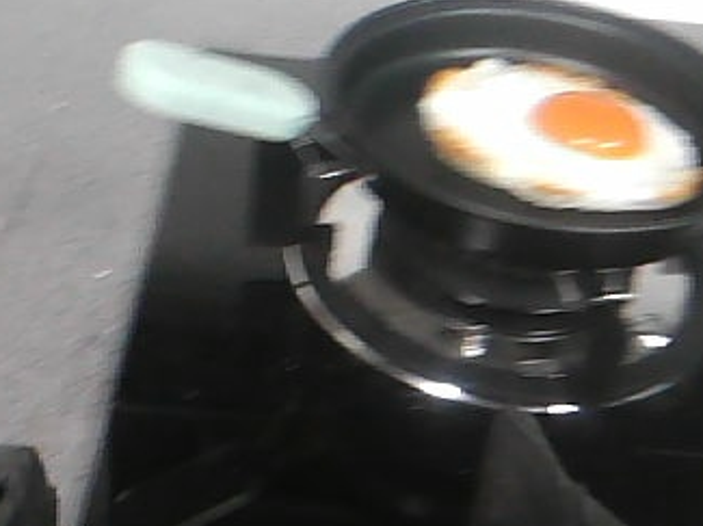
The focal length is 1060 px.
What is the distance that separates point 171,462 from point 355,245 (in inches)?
5.01

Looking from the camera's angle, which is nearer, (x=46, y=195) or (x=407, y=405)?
(x=407, y=405)

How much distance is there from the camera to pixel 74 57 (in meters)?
0.563

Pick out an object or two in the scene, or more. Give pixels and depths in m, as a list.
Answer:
- pale green handle [208,87]: 0.322 m
- fried egg [565,133]: 0.403 m

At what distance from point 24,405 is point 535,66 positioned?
9.69 inches

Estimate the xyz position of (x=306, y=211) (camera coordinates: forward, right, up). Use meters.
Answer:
(0.419, -0.018, 0.021)

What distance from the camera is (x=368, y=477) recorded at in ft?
1.162

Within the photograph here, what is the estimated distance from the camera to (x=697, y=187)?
39.6 centimetres

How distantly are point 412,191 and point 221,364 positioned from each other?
0.101 meters

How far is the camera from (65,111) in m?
0.521

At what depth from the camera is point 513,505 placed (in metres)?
0.115

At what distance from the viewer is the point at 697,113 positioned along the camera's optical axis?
425 mm

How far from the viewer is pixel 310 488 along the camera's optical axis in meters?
0.348

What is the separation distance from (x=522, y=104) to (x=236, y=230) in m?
0.130

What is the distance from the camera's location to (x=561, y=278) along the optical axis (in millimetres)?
364

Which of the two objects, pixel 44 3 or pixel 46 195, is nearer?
pixel 46 195

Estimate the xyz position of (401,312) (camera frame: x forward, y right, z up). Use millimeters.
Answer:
(406, 19, -19)

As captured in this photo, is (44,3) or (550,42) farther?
(44,3)
